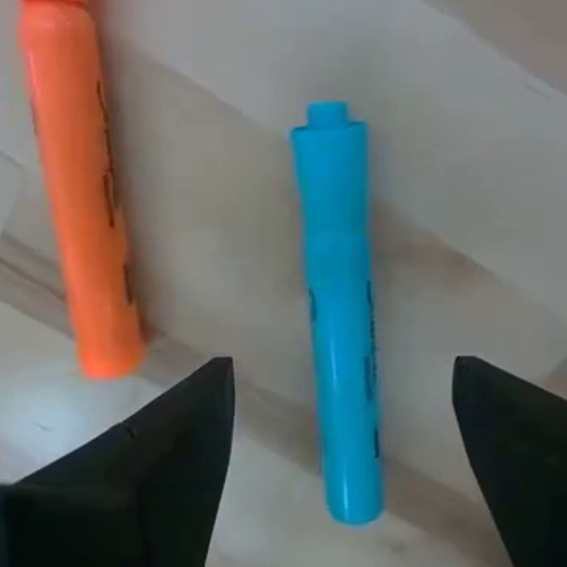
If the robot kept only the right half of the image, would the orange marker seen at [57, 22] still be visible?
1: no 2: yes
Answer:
1
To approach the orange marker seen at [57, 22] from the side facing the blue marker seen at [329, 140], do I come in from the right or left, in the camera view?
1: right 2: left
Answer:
1
